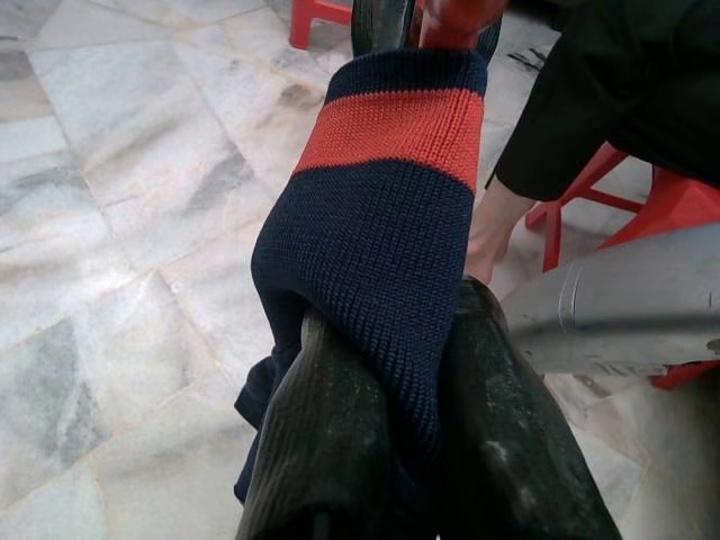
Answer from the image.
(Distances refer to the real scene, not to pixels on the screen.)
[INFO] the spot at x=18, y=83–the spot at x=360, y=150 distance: 54 in
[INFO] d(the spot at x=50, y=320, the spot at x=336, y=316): 38 in
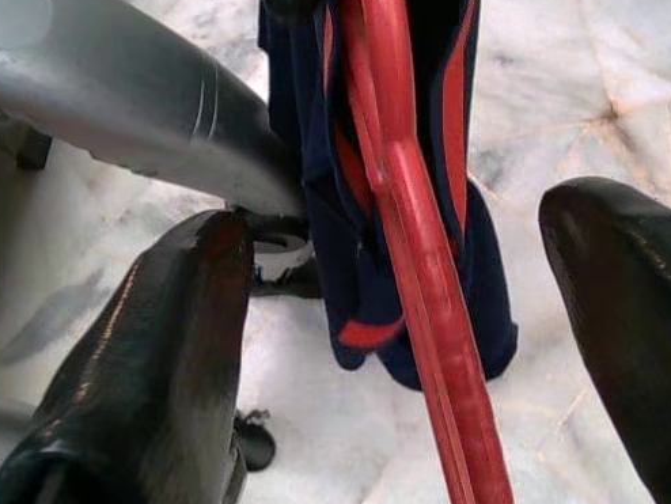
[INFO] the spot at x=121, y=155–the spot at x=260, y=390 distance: 19 in
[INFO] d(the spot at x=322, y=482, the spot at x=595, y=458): 13 in
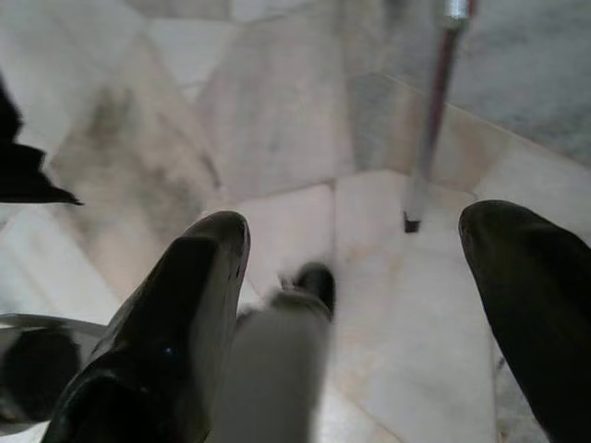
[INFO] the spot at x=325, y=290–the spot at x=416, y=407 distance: 10 in
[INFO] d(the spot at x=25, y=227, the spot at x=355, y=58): 28 in
